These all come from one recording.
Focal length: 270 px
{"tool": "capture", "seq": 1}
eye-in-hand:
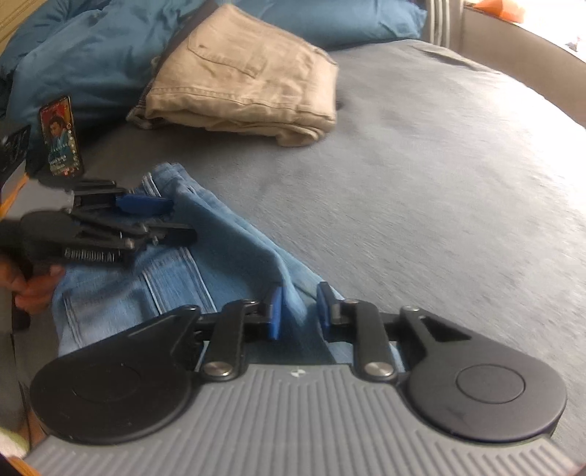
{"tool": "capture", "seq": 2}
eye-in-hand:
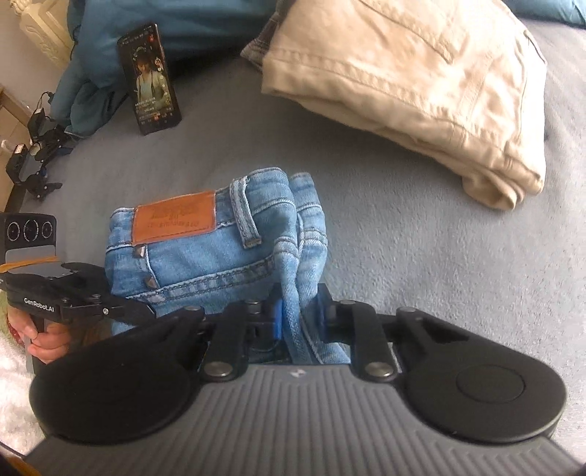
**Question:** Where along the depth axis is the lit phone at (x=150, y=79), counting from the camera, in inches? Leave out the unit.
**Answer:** 13.1

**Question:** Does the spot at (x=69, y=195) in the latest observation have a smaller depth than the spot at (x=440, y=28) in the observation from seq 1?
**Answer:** Yes

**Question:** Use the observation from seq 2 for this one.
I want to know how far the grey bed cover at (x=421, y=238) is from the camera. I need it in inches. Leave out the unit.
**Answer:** 8.7

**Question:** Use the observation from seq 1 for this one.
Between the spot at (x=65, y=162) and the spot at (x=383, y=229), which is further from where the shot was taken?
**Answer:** spot at (x=65, y=162)

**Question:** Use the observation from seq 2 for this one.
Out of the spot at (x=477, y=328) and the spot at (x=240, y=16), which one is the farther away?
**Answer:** spot at (x=240, y=16)

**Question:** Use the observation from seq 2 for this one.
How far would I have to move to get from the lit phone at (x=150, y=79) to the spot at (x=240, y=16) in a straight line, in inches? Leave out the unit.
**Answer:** 6.5

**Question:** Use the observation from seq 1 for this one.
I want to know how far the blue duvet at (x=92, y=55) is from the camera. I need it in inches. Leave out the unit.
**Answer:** 13.3

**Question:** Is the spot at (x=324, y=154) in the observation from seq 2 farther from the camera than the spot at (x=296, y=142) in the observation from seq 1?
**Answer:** No

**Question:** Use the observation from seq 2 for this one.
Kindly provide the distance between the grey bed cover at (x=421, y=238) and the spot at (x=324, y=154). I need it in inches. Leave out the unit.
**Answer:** 5.2

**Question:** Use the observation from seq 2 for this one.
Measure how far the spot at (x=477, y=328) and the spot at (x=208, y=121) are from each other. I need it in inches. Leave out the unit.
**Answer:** 16.2

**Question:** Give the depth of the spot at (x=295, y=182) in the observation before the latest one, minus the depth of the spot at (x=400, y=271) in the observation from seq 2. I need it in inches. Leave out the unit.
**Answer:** 3.2

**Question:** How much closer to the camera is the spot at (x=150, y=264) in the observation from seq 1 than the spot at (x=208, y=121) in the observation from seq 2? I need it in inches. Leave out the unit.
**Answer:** 7.1

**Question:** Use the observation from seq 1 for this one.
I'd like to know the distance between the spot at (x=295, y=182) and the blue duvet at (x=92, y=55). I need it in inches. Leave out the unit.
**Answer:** 19.2

